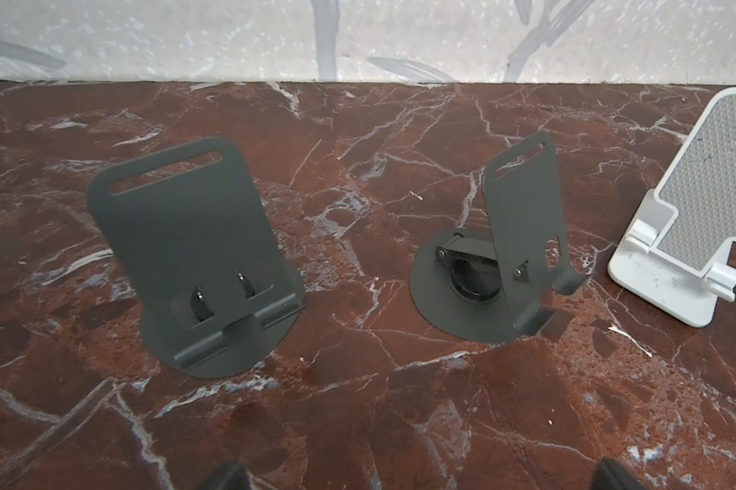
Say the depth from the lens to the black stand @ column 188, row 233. 17.1 centimeters
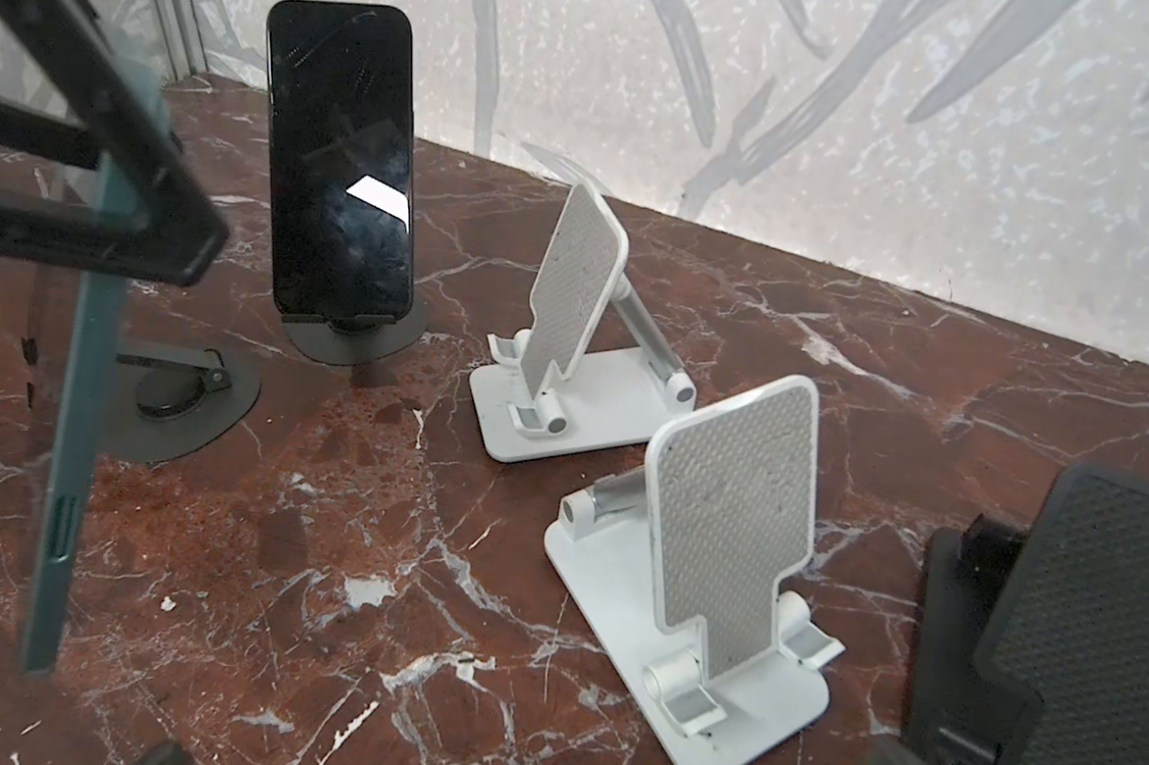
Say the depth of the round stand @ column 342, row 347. 38.3 centimeters
